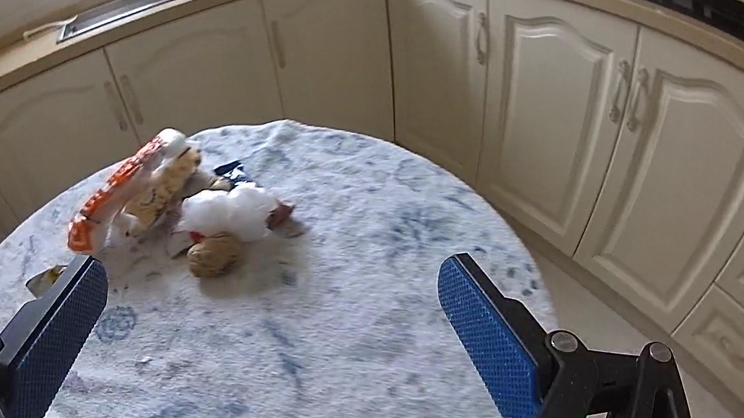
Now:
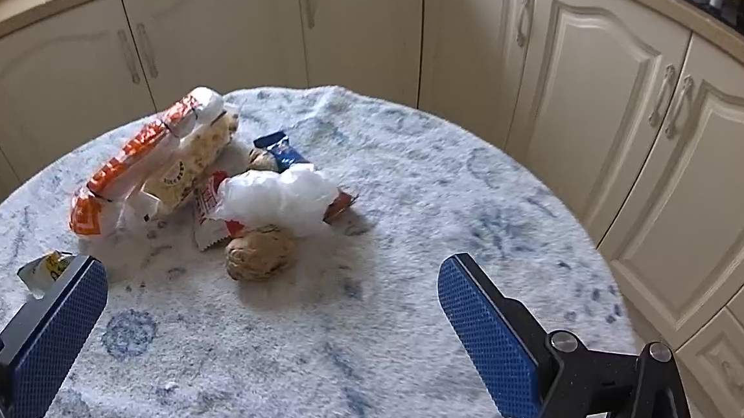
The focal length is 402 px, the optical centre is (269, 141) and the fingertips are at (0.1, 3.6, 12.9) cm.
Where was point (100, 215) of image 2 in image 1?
[91, 234]
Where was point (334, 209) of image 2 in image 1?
[274, 218]
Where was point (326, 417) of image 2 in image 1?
[265, 377]
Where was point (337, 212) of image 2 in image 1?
[278, 220]
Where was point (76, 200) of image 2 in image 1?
[72, 224]
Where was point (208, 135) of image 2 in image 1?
[175, 167]
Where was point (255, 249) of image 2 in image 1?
[209, 250]
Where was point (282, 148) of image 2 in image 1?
[237, 173]
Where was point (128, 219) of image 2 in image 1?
[115, 238]
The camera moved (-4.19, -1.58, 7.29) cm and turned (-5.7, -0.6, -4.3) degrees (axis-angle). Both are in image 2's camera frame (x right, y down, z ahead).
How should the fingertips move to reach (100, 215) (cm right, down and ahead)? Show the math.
In image 1: (91, 234)
Lens distortion: too large to triangulate
Depth by eye ≈ 28.6 cm
Right of the camera ≈ -13.0 cm
Down from the camera ≈ 5.6 cm
From the fingertips = (right, down, depth) - fingertips = (-13.0, 5.6, 28.6) - (0.1, 3.6, 12.9) = (-13.1, 2.0, 15.7) cm
Would closing now pinch that exact spot? no
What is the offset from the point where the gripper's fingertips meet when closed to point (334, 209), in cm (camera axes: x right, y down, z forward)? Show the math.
In image 1: (274, 218)
Lens distortion: small
Corrected for the turn = (274, 218) rotated by (5.7, 0.6, 4.3) degrees = (274, 178)
Disparity in x = 274 - 334 = -60 px
Pixels from centre = 274 - 269 = 5 px
Depth = (focal length · move right - pixels from centre · move ahead) / disparity = (402 · (-4.19) - 5 · 7.29) / (-60) = (-1684.38 - 36.45) / (-60) = -1720.83 / (-60) = 28.7 cm
Right of the camera ≈ 4.7 cm
Down from the camera ≈ 5.0 cm
From the fingertips = (right, down, depth) - fingertips = (4.7, 5.0, 28.7) - (0.1, 3.6, 12.9) = (4.6, 1.4, 15.8) cm
Would closing now pinch that exact spot? no
